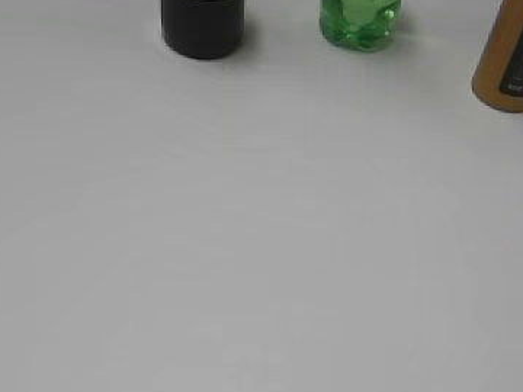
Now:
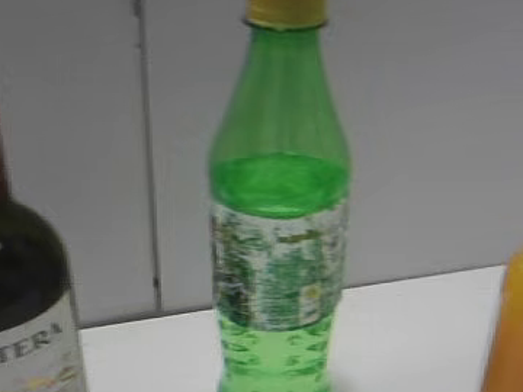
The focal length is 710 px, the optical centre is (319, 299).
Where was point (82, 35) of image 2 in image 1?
out of view
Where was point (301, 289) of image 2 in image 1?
out of view
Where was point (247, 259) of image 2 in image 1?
out of view
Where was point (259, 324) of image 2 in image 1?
out of view
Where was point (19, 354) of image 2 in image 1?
out of view
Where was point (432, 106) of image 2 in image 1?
out of view
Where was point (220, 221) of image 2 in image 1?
out of view
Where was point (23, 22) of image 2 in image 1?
out of view
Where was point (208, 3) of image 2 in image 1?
out of view
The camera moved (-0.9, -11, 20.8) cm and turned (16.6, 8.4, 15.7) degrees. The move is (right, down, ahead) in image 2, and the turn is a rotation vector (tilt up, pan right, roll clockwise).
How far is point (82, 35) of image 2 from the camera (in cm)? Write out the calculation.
In image 1: out of view, so can't triangulate
Depth by eye ≈ 43.5 cm
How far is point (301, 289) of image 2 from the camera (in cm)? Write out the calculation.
In image 1: out of view, so can't triangulate
Depth by eye ≈ 34.9 cm
